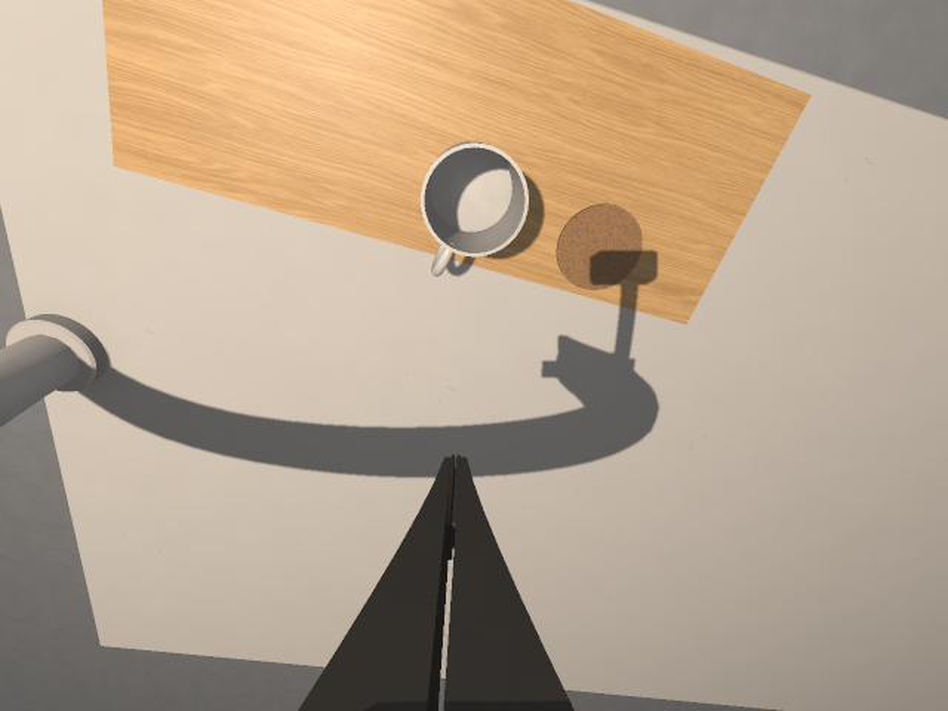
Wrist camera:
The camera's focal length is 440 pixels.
Identify whether the coaster at (599, 246) is left or right of the gripper in the image. My answer: right.
In this image, how far are the gripper's fingertips from point (606, 261)? 38.0 cm from the fingertips.
how to center the jaws on the mug at (473, 202)? left or right, up or down, how much 0.2 cm right and 5.3 cm up in the gripper frame.
distance gripper fingertips→point (184, 65)? Roughly 44.8 cm.
Gripper-to-point (347, 76) alignment offset, please. Slide 11.0 cm left and 16.0 cm up.
